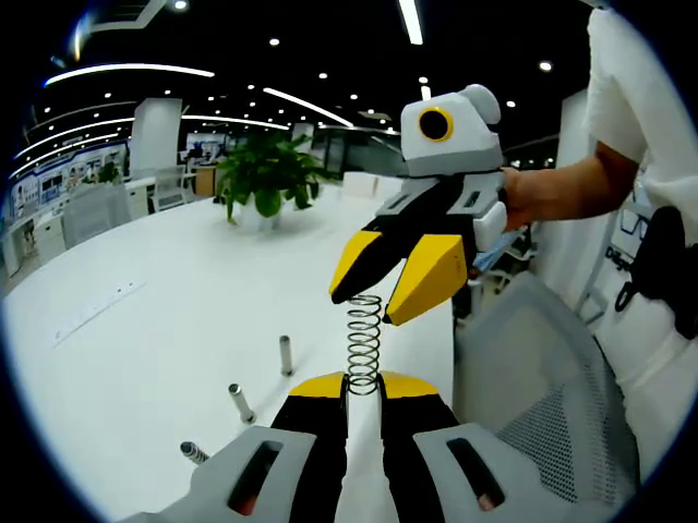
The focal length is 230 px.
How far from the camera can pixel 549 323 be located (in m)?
0.209

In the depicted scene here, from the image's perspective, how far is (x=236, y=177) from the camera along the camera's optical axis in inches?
22.21

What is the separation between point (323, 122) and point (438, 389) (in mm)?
6578

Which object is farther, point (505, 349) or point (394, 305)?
point (505, 349)

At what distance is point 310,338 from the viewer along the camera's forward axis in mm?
318

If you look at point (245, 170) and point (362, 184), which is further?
point (362, 184)

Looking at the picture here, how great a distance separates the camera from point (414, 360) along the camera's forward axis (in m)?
0.306

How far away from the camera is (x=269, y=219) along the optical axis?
2.208ft

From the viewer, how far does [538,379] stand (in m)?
0.183

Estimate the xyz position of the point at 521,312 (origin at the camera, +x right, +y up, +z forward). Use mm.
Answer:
(229, -66, 260)

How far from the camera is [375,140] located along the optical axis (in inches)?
211.32

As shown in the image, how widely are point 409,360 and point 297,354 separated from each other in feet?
0.514

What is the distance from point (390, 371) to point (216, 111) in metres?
6.963

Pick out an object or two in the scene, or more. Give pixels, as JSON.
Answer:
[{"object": "spring", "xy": [363, 340]}]

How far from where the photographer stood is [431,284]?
3.89 inches

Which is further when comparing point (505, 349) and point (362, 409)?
point (505, 349)

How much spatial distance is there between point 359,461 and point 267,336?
0.696 feet

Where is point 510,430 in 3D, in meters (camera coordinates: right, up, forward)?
(0.174, -0.188, 0.167)
